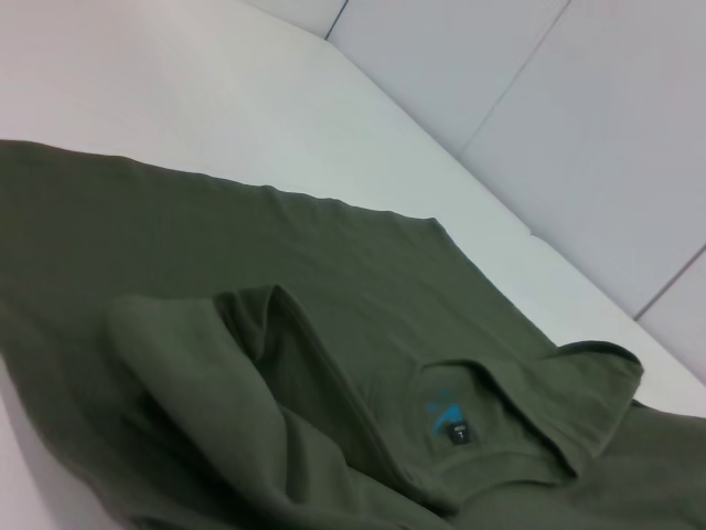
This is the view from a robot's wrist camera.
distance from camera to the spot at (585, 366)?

about 57 cm

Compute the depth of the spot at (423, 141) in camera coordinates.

about 108 cm

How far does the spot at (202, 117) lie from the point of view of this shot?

about 62 cm

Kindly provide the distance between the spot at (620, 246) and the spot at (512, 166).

about 21 cm

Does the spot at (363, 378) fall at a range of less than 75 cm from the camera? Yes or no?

yes

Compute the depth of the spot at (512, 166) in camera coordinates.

about 106 cm

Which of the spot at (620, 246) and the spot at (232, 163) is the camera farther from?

the spot at (620, 246)

